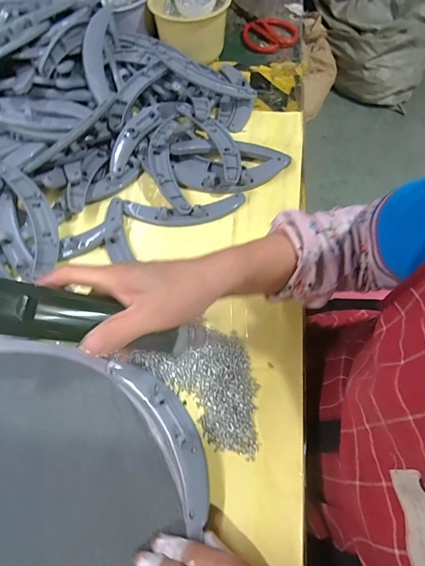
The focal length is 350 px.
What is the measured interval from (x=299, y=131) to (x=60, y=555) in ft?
1.994

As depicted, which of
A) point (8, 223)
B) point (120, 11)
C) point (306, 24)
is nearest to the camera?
point (8, 223)

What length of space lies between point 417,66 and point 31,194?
1727 millimetres

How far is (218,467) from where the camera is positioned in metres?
0.344

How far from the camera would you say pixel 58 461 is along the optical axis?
342 mm

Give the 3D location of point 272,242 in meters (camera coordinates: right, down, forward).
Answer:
(0.053, -0.036, 0.315)

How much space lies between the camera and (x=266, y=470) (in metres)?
0.342

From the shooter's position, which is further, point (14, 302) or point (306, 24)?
point (306, 24)

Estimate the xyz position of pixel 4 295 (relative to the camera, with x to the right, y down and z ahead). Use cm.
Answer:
(-14.4, 0.9, 24.4)

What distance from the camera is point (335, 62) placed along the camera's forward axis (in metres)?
1.553

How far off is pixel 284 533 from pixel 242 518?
0.125ft

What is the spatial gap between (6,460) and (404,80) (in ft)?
6.125

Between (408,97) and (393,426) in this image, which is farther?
(408,97)

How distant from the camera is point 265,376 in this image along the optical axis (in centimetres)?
38.5

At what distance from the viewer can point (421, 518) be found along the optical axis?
24.4 cm

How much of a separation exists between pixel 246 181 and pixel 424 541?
0.421m

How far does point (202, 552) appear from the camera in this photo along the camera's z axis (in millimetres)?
287

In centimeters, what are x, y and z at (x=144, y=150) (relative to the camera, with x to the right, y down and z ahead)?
(-10.0, -19.7, 52.5)

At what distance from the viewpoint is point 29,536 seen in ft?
1.022

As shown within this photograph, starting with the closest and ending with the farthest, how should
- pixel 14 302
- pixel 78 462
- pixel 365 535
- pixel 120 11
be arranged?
1. pixel 14 302
2. pixel 365 535
3. pixel 78 462
4. pixel 120 11

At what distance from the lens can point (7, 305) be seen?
0.242m

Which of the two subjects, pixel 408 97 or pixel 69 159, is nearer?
pixel 69 159

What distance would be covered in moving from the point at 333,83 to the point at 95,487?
1.764 meters
